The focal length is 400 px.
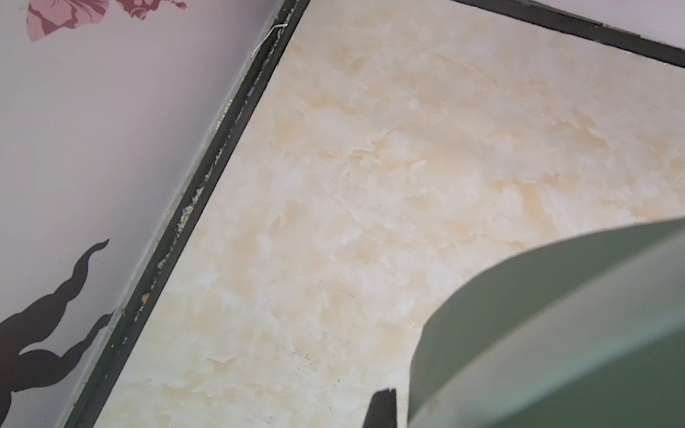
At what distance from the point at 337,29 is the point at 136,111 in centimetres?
22.5

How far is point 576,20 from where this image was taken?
41.3 cm

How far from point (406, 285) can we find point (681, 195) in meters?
0.280

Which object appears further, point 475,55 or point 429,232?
point 475,55

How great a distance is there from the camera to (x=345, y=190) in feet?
1.366

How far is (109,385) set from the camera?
0.427 meters

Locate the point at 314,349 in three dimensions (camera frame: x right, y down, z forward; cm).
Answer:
(-2.2, 11.5, 38.8)

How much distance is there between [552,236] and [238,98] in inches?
15.17

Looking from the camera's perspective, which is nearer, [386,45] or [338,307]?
[338,307]

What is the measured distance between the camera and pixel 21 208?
36.0cm

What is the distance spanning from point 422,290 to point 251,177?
8.28 inches

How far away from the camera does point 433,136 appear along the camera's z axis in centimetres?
41.0

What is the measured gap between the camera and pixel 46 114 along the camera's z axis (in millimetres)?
348

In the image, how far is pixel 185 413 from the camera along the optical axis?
0.400 meters

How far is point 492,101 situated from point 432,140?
0.077m

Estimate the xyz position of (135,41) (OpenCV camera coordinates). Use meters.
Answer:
(-0.184, -0.148, 0.388)

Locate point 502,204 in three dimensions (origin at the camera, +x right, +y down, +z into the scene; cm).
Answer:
(16.1, -1.0, 37.9)

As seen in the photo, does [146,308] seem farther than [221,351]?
Yes

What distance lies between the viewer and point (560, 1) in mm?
421

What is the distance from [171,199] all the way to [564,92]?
1.491ft

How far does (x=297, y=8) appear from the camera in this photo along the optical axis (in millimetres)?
493
